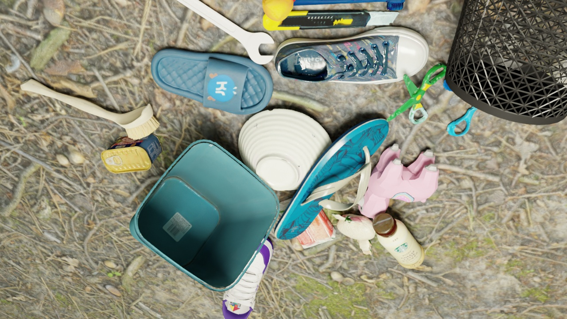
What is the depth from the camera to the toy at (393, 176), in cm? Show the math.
Edges: (369, 180), (438, 179)
True size across the view ≈ 12.4 cm
Size in the image = sqrt((438 - 369)^2 + (180 - 179)^2) = 69 px
Focal length ≈ 410 px
Depth = focal length * true size / size in the image = 410 * 12.4 / 69 = 73.7 cm
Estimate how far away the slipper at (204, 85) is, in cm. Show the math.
Edges: (151, 64), (272, 93)
True size across the view ≈ 20.9 cm
Size in the image = sqrt((272 - 151)^2 + (93 - 64)^2) = 124 px
Depth = focal length * true size / size in the image = 410 * 20.9 / 124 = 69.1 cm
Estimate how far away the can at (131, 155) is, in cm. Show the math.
Edges: (100, 157), (162, 150)
True size across the view ≈ 11.9 cm
Size in the image = sqrt((162 - 100)^2 + (157 - 150)^2) = 62 px
Depth = focal length * true size / size in the image = 410 * 11.9 / 62 = 78.7 cm
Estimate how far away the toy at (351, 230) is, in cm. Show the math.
Edges: (332, 214), (371, 250)
True size across the view ≈ 10.4 cm
Size in the image = sqrt((371 - 332)^2 + (250 - 214)^2) = 53 px
Depth = focal length * true size / size in the image = 410 * 10.4 / 53 = 80.5 cm
